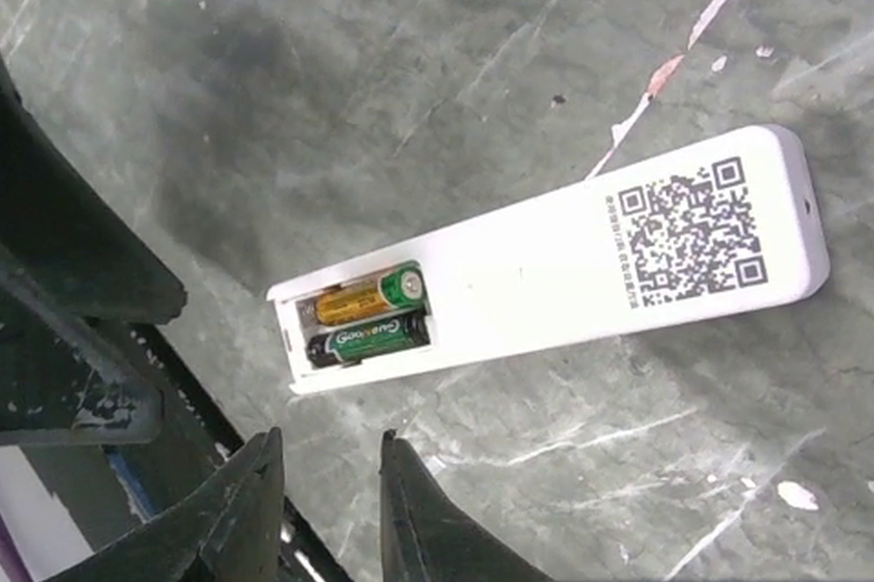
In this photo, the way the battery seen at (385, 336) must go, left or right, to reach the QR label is right.
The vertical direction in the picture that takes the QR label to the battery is down.
